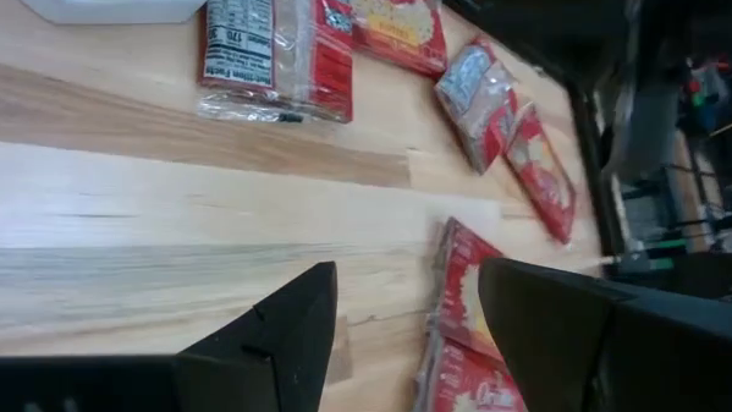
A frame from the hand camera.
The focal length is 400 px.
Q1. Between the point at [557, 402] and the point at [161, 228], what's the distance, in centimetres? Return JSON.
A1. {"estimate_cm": 17.7}

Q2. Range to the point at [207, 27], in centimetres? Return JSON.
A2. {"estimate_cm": 21.7}

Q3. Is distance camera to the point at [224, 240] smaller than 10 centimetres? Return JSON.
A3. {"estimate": false}

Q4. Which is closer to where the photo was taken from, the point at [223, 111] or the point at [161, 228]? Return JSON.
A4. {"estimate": "point at [161, 228]"}

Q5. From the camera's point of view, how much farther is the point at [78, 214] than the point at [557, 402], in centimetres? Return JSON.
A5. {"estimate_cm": 9.4}

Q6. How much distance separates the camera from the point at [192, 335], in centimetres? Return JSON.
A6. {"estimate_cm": 18.4}

